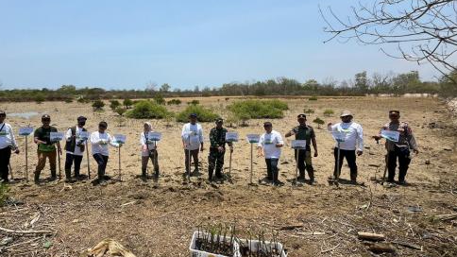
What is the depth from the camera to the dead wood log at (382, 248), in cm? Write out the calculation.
Opposite edges: (368, 248), (395, 248)
Physical size across the line of sight ≈ 34.9 cm
Size in the image = 395 − 368 = 27 px
Focal length ≈ 330 px
Depth = focal length × physical size ÷ size in the image = 330 × 34.9 ÷ 27 = 426.6 cm
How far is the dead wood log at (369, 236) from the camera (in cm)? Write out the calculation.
Opposite edges: (357, 235), (385, 237)
Physical size across the line of sight ≈ 39.6 cm
Size in the image = √((385 − 357)² + (237 − 235)²) = 28 px
Depth = focal length × physical size ÷ size in the image = 330 × 39.6 ÷ 28 = 466.7 cm
